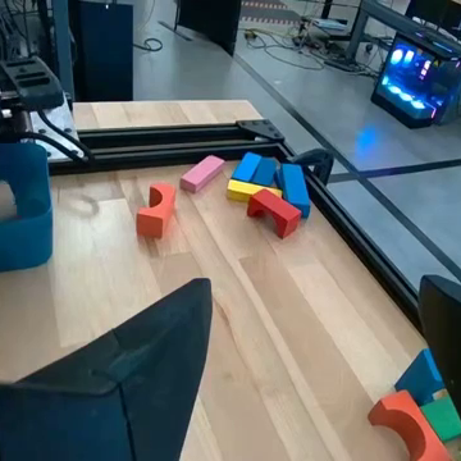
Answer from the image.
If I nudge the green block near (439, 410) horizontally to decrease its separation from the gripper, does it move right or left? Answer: Left
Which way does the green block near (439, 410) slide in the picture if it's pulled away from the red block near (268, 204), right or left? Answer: Right
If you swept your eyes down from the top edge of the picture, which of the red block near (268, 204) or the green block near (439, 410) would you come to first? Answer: The red block
